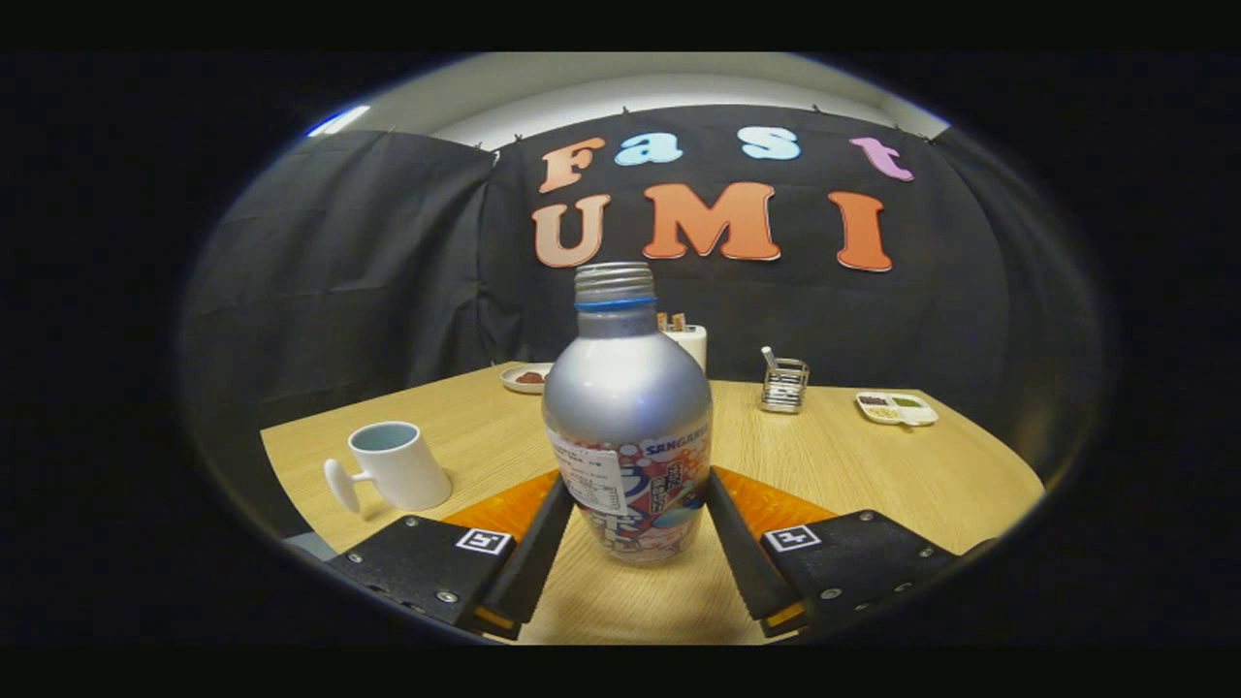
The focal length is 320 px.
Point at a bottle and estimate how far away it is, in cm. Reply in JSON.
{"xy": [626, 391], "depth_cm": 10.1}
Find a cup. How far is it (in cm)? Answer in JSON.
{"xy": [691, 337], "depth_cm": 53.6}
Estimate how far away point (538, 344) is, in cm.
108.1
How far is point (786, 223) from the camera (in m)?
0.699
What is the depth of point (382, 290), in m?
0.716
